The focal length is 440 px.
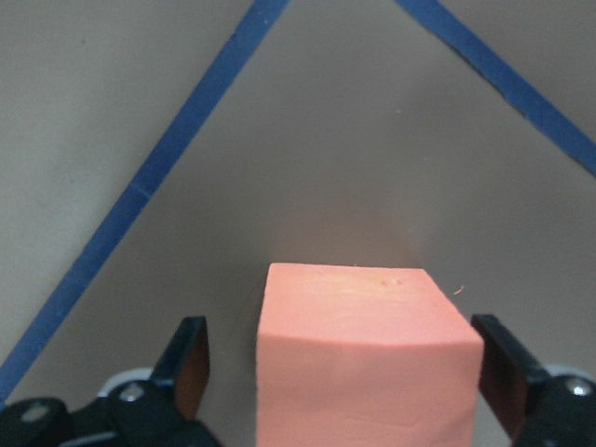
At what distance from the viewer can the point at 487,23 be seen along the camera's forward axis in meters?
0.158

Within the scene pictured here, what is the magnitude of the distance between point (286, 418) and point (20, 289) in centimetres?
12.8

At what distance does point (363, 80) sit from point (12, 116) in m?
0.133

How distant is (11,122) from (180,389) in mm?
124

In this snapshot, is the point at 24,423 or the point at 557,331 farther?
the point at 557,331

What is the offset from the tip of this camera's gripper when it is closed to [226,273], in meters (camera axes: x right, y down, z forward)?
(-0.044, -0.018, 0.019)

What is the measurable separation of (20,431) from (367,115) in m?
0.139

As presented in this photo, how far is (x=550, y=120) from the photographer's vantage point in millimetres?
166

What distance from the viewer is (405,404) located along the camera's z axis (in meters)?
0.122

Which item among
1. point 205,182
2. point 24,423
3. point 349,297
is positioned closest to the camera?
point 24,423

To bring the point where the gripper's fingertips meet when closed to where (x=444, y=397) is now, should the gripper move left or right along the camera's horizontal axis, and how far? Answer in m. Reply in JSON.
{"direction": "right", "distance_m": 0.027}

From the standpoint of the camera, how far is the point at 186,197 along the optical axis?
0.171 metres

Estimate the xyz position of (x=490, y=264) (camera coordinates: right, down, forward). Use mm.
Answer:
(75, 17, 178)

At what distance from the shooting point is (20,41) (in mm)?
158

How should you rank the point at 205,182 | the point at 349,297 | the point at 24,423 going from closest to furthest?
the point at 24,423, the point at 349,297, the point at 205,182

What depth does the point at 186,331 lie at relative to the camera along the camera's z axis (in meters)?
0.134

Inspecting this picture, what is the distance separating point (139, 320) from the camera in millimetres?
182

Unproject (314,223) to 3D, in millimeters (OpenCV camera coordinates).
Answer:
(3, 0, 174)

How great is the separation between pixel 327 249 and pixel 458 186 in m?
0.057

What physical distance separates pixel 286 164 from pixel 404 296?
66 millimetres

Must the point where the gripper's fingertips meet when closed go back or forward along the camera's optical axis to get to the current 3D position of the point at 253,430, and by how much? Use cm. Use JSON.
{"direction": "forward", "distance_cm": 3.4}

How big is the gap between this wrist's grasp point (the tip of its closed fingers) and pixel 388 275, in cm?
3.0

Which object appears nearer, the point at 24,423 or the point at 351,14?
the point at 24,423

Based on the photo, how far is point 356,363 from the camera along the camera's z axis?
12.0cm

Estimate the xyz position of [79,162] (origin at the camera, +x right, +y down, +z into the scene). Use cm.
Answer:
(-8.7, -2.3, 16.8)

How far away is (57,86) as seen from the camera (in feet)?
0.531

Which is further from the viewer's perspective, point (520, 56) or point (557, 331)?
point (557, 331)
